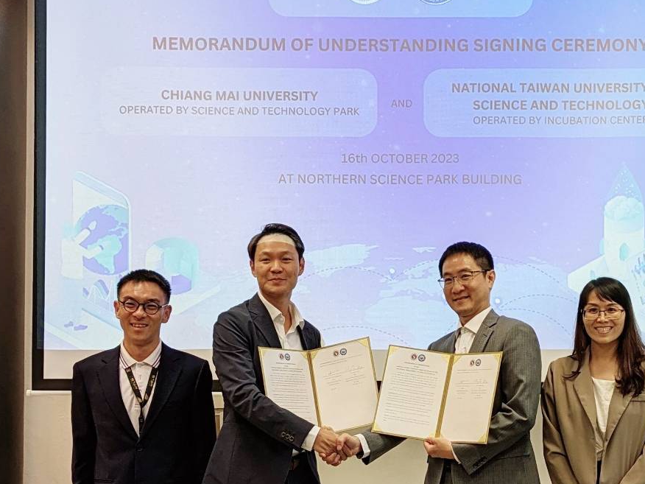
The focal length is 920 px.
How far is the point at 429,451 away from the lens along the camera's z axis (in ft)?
9.48

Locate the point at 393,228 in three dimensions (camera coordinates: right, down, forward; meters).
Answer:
(0.30, -0.06, 3.88)

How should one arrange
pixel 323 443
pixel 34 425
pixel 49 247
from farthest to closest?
pixel 34 425 → pixel 49 247 → pixel 323 443

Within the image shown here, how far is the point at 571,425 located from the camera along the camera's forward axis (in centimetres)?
303

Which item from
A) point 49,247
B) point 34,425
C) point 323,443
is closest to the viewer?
point 323,443

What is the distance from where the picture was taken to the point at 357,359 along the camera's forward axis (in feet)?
10.1

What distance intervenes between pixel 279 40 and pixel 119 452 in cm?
186

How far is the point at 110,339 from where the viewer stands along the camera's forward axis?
153 inches

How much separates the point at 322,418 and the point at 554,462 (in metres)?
0.79

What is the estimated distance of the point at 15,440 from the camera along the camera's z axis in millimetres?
4481

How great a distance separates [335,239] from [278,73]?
0.74m

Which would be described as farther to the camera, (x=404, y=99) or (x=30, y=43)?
(x=30, y=43)

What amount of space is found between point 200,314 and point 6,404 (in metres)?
1.24

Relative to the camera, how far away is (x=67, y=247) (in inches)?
153

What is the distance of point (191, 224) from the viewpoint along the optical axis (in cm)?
391

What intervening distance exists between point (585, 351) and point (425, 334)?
0.87 m

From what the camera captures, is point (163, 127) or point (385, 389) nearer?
point (385, 389)

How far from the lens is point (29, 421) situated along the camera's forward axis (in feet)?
15.4

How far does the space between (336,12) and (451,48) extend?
1.66ft

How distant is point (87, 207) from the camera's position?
3.90 metres

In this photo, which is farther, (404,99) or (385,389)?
(404,99)

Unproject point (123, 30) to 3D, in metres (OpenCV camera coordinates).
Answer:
(-0.83, -0.88, 3.90)

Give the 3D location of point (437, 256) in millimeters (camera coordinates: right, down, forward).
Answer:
(485, 62, 3875)
